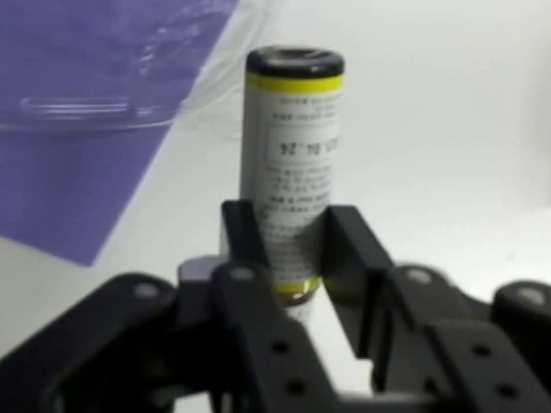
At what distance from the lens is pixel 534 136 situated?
300mm

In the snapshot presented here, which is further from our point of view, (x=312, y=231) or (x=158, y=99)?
(x=158, y=99)

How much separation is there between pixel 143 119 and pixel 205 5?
5.2cm

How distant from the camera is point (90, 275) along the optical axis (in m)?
0.300

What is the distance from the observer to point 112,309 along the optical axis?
0.112 metres

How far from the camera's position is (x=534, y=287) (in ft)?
0.433

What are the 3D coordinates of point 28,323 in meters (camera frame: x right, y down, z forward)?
(-0.118, 0.056, 0.309)

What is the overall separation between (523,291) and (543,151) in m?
0.190

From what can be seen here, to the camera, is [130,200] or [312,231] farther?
[130,200]

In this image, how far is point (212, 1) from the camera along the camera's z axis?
0.798 ft

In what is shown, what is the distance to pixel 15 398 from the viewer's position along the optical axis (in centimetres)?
8.9

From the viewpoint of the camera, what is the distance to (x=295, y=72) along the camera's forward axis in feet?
0.497

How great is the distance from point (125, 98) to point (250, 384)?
18.6 cm

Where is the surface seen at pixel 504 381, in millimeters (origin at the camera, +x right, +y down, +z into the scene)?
(31, 24, 99)

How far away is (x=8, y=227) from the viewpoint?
0.279 metres

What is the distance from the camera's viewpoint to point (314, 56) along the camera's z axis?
159 mm

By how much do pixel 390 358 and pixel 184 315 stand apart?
4.1 centimetres

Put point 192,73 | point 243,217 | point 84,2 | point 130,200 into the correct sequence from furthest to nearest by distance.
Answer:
point 130,200
point 192,73
point 84,2
point 243,217

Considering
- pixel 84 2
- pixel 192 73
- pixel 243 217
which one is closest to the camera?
pixel 243 217

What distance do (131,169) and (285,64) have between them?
5.44 inches

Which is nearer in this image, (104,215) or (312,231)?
(312,231)

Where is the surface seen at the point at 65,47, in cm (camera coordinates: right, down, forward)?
(-7.9, -6.0, 24.1)

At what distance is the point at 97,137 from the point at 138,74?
32 millimetres
